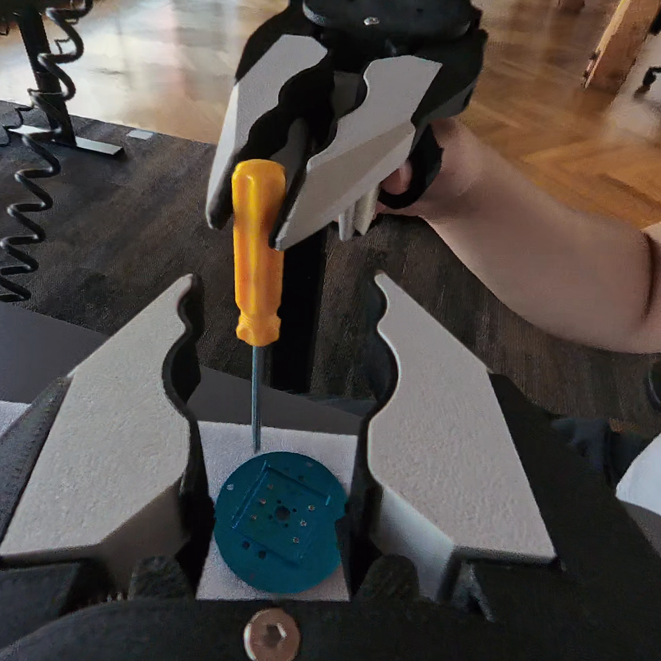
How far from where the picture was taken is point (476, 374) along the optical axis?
9.6 cm

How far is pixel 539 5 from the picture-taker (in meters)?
4.748

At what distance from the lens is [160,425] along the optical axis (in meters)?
0.079

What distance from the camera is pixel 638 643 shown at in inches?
2.27

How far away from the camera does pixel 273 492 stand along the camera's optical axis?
27.7 centimetres

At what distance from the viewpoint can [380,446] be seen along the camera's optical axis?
79 mm

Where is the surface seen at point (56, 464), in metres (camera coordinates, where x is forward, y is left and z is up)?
(0.071, 0.045, -0.022)

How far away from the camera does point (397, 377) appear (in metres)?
0.094

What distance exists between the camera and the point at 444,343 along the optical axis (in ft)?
0.343

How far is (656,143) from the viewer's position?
2.544 m

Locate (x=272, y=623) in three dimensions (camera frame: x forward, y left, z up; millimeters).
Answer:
(53, 7, -33)

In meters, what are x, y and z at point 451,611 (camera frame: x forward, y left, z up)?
(0.055, -0.013, -0.032)
